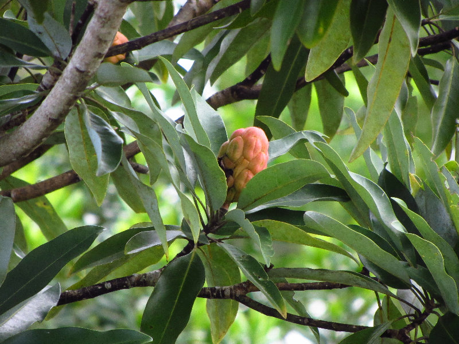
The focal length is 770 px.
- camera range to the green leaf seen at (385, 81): 26.5 in
